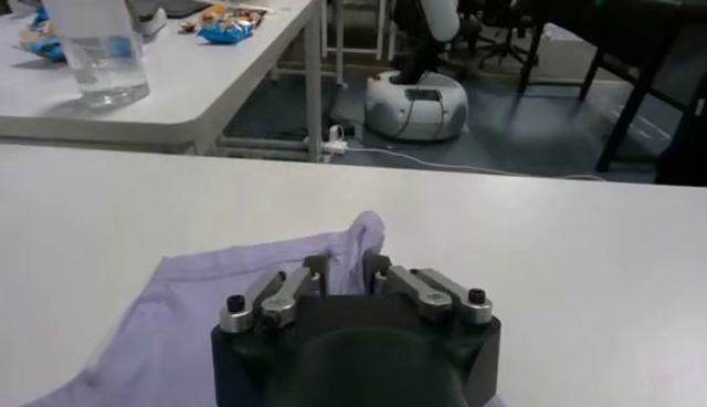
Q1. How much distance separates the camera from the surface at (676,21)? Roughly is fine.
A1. About 148 centimetres from the camera.

